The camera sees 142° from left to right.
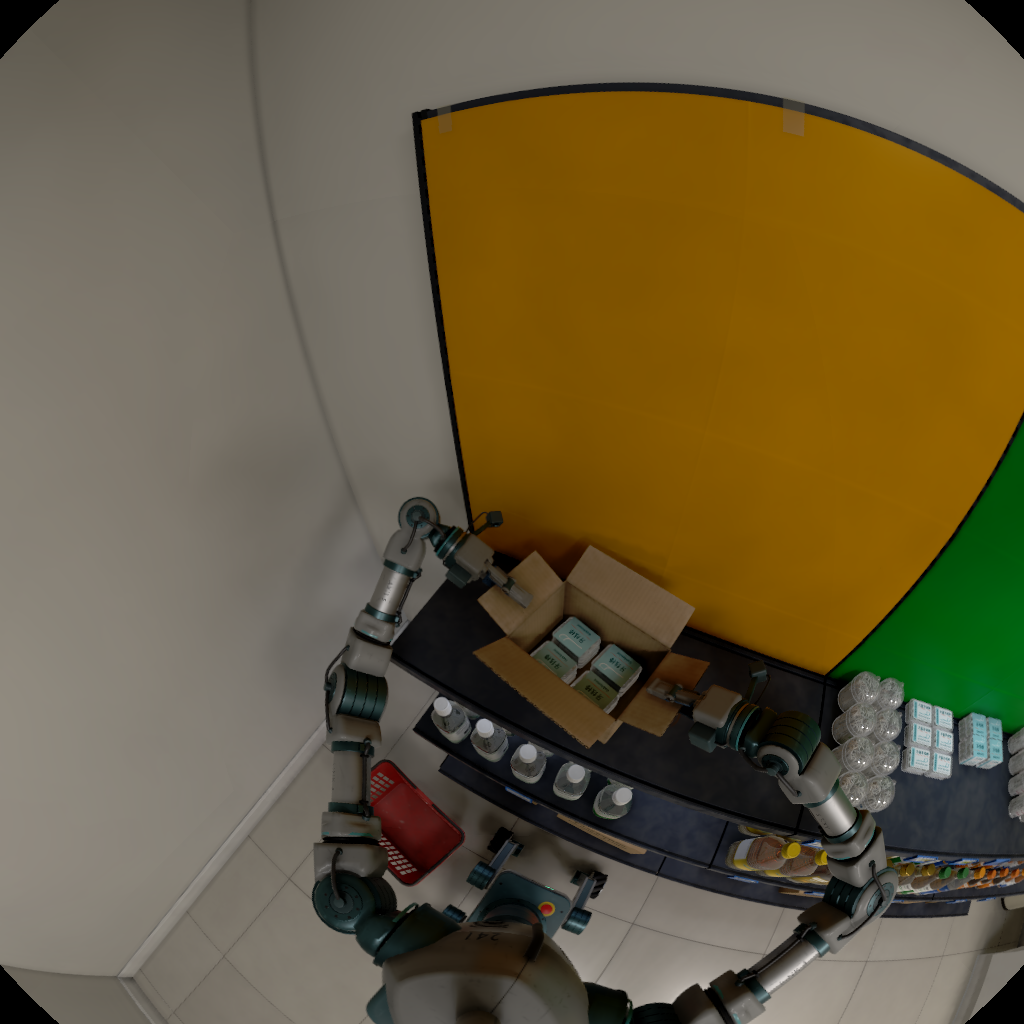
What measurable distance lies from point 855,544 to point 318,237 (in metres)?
1.177

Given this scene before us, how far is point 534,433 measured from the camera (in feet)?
2.300

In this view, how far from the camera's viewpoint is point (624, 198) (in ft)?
1.248

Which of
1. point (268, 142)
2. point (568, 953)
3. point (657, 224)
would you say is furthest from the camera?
point (568, 953)

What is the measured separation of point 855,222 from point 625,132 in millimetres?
279

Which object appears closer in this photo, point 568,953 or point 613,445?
point 613,445

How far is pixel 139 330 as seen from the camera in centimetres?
54.9

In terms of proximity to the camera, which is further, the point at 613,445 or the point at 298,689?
the point at 298,689

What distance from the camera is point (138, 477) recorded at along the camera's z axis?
65.5 centimetres

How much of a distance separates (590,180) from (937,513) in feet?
2.165

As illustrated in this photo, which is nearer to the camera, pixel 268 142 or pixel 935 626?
pixel 935 626

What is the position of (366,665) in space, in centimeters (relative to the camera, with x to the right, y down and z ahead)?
(-23.4, 24.6, 60.2)

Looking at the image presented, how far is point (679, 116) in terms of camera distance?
0.909ft

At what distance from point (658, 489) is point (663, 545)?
4.87 inches

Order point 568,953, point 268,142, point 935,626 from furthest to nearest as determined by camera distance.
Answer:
1. point 568,953
2. point 268,142
3. point 935,626

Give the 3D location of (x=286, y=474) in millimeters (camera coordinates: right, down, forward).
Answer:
(-646, -107, 1057)

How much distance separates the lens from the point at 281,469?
3.397 ft

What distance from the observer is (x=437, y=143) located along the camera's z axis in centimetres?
42.1

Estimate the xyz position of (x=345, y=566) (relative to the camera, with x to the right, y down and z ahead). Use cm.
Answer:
(-60.1, 19.7, 139.7)

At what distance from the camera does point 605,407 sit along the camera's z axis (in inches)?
23.43

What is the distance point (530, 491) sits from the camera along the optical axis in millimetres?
800

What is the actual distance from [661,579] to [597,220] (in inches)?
24.83

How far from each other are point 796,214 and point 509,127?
1.206 feet
